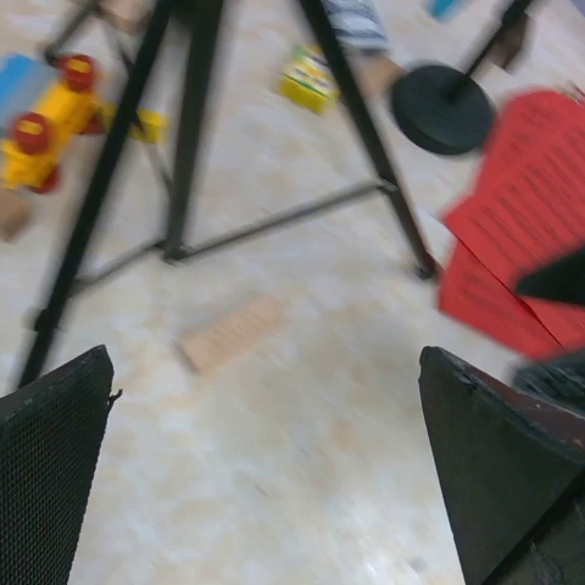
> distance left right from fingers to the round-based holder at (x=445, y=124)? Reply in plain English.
For the round-based holder: 16.9 centimetres right.
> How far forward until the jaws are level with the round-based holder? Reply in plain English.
Around 36.0 centimetres forward.
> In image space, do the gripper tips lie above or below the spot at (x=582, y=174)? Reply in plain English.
The gripper tips appear below the spot at (x=582, y=174) in the shot.
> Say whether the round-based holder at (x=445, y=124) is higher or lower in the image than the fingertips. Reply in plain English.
In the image, the round-based holder at (x=445, y=124) appears higher than the fingertips.
